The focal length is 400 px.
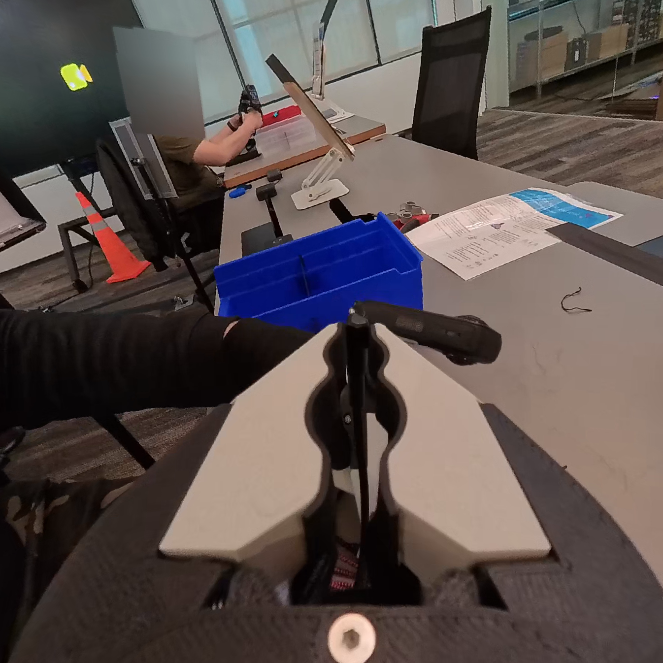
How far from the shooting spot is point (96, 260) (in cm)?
435.3

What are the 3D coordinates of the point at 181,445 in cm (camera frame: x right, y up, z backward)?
(-3.1, -2.4, -8.3)

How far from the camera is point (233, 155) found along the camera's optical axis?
6.862 ft

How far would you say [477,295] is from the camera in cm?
55.3

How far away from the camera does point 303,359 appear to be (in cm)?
11.0

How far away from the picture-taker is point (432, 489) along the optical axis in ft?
0.229

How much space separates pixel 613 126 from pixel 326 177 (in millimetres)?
3119

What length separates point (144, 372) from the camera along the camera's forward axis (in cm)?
35.1

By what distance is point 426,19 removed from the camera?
466.3cm

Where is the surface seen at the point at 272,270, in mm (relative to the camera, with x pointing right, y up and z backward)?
(-91, 92, -655)

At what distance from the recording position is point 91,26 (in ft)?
9.970

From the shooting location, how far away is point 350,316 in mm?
151

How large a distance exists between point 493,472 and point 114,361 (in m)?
0.349

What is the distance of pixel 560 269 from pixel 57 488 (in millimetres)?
708

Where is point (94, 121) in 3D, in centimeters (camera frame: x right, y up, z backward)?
(-175.6, 153.7, -326.6)
